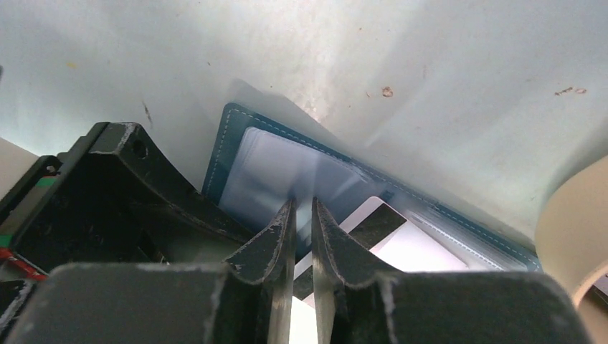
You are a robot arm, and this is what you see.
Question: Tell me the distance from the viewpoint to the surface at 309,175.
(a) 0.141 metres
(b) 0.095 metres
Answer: a

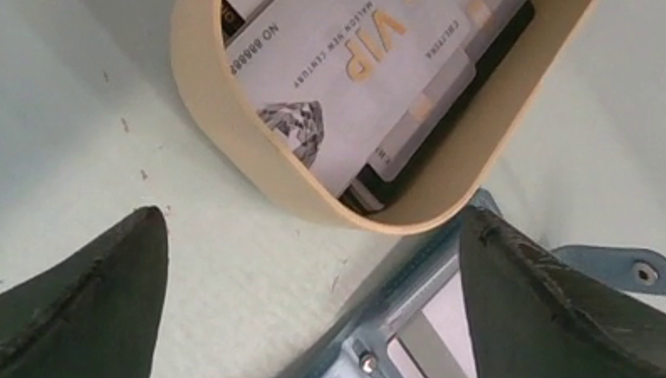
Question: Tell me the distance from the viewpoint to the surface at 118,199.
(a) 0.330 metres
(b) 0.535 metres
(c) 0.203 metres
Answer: c

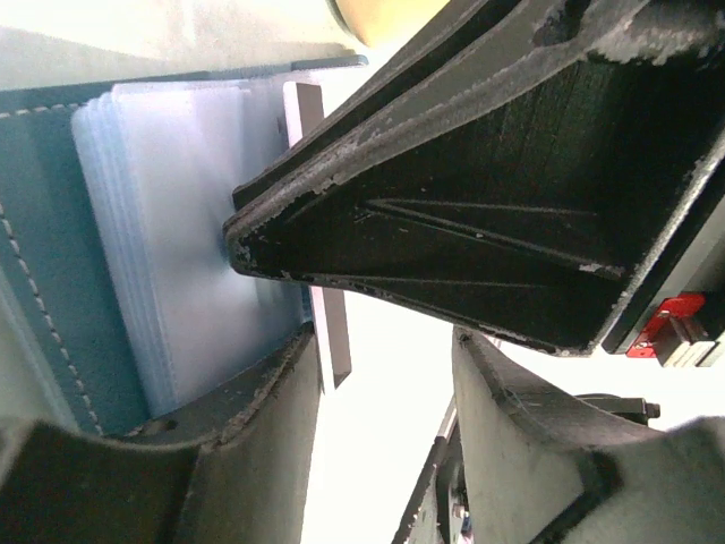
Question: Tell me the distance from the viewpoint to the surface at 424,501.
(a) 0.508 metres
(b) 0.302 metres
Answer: b

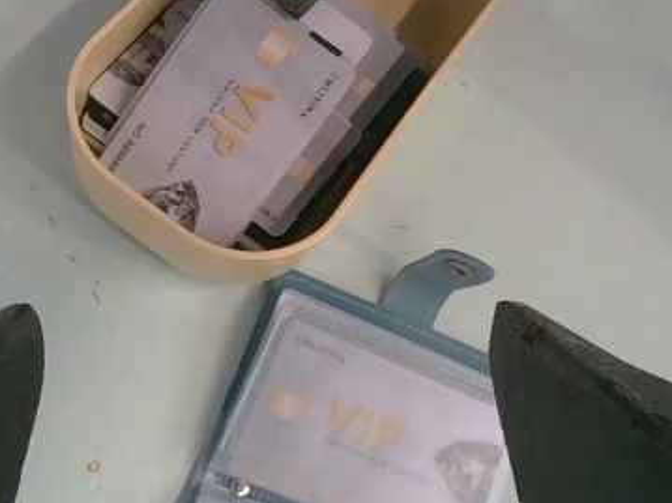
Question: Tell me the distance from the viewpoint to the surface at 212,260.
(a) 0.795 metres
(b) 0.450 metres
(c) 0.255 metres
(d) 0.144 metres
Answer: c

